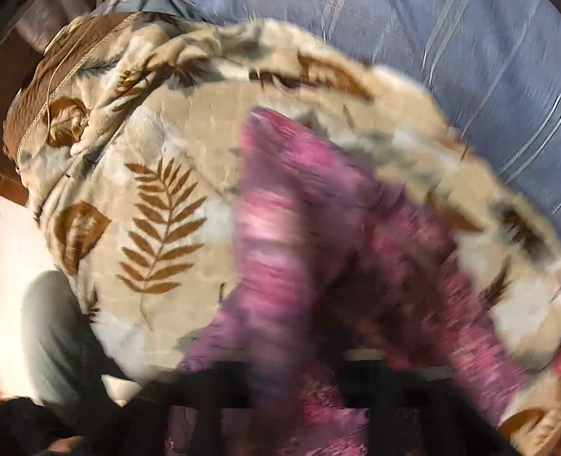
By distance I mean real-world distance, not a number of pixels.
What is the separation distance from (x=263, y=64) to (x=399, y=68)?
170 millimetres

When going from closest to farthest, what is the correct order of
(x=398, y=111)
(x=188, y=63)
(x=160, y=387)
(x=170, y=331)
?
(x=160, y=387)
(x=170, y=331)
(x=398, y=111)
(x=188, y=63)

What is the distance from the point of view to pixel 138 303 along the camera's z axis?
21.9 cm

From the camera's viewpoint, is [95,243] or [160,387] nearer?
[160,387]

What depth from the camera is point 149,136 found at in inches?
9.62

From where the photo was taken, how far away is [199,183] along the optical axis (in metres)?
0.234

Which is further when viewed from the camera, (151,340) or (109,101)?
(109,101)

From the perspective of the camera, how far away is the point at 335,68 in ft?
0.817

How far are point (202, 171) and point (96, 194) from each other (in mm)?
163

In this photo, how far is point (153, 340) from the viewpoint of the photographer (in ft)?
0.678

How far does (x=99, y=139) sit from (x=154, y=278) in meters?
0.243

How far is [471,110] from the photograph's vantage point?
19.4 centimetres

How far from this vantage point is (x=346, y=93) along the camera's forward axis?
9.57 inches

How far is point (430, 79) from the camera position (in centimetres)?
20.9

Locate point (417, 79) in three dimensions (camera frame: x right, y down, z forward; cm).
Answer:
(16.1, -18.4, 22.0)

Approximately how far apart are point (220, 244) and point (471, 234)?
257mm

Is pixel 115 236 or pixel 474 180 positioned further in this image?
pixel 115 236

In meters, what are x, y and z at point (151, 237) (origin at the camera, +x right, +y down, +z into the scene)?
(-0.136, 0.008, 0.230)

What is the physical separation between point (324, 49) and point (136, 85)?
264mm

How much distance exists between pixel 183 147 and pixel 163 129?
0.128 feet

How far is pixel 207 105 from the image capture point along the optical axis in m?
0.249

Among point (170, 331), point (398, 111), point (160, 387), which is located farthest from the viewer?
point (398, 111)

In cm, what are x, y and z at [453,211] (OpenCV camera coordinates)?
(18.0, -2.1, 20.7)
